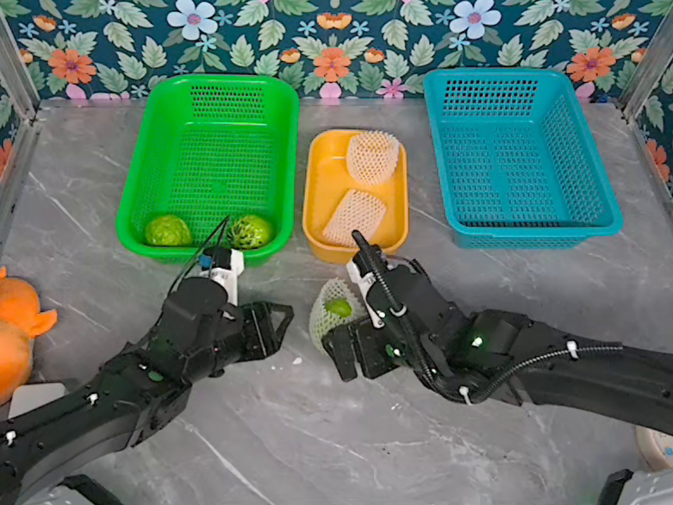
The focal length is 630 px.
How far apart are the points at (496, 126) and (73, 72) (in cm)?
81.3
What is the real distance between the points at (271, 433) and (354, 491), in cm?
13.0
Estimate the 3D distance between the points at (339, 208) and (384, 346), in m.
0.34
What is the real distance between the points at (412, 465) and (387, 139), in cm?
49.8
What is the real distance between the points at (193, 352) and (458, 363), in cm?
27.4
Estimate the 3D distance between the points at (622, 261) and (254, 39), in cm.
72.8
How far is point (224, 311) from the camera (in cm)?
69.2
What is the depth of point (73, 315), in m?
0.96
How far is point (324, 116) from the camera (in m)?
1.22
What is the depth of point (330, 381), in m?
0.89
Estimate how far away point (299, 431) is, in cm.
85.2
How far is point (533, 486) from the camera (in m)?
0.81
